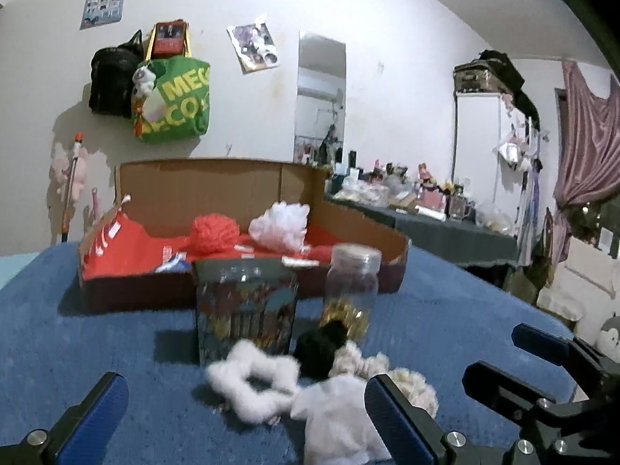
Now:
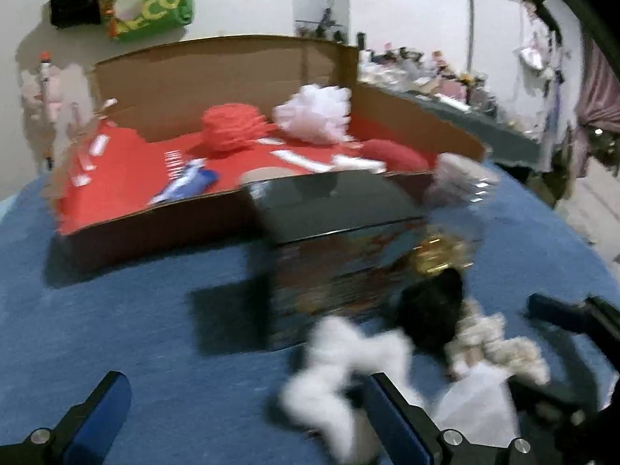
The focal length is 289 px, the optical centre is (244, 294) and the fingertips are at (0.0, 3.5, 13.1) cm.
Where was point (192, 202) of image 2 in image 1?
[168, 274]
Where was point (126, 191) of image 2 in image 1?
[129, 265]
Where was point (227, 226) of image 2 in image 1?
[189, 295]
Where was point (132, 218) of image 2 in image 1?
[130, 278]
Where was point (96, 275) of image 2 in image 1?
[98, 314]
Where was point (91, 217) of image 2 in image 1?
[104, 272]
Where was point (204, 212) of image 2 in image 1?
[176, 283]
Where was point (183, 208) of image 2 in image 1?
[163, 278]
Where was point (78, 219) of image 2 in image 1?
[94, 272]
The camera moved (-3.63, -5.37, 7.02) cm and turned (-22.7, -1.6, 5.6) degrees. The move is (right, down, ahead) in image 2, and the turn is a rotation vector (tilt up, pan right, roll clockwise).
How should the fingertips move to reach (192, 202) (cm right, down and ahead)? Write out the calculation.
Match in image 1: (168, 274)
Lens distortion: too large to triangulate
Depth ~ 14.8 cm
Right of the camera ~ -2.8 cm
Down from the camera ~ -4.9 cm
Offset = (right, down, depth) - fingertips = (-2.8, -4.9, 14.8) - (0.0, 3.5, 13.1) = (-2.8, -8.4, 1.7) cm
Between the fingers? no
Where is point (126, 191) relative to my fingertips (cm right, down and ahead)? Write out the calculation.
Match in image 1: (129, 265)
Lens distortion: too large to triangulate
Depth ~ 21.8 cm
Right of the camera ~ -9.9 cm
Down from the camera ~ -8.6 cm
Offset = (right, down, depth) - fingertips = (-9.9, -8.6, 21.8) - (0.0, 3.5, 13.1) = (-9.9, -12.1, 8.7) cm
Between the fingers? no
